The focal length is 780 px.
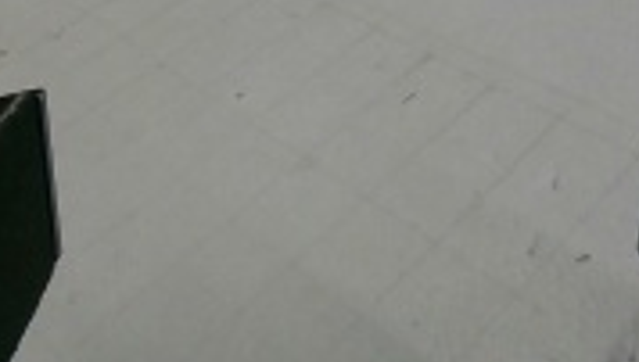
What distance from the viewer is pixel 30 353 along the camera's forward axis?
0.158 metres

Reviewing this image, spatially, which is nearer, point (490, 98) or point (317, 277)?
point (317, 277)

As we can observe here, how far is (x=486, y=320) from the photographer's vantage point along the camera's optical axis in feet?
0.500

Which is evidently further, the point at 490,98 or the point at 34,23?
the point at 34,23

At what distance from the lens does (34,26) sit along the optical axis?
0.773ft

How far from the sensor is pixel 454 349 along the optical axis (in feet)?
0.490

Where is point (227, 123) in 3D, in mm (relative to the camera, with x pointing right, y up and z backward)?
(-23, 15, -197)

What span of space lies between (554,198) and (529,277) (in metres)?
0.021

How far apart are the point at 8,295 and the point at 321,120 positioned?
116 mm

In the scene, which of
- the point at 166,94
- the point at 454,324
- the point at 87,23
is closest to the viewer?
the point at 454,324

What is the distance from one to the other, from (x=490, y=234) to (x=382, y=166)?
3.0 cm

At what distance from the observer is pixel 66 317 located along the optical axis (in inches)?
6.42

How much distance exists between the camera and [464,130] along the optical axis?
18.6 centimetres

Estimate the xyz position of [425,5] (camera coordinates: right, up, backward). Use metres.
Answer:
(0.030, 0.050, -0.220)

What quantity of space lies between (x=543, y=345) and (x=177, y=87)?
4.47 inches

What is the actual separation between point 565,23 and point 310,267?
3.93 inches

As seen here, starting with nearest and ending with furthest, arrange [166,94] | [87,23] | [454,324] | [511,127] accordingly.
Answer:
[454,324], [511,127], [166,94], [87,23]

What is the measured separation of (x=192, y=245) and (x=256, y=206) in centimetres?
1.7

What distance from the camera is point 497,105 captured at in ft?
0.624

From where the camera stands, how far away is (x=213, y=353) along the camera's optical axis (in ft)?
0.506

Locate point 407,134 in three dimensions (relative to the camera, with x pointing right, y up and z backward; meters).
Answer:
(0.021, 0.011, -0.187)

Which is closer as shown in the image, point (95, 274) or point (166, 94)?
point (95, 274)

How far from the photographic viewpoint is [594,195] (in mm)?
169
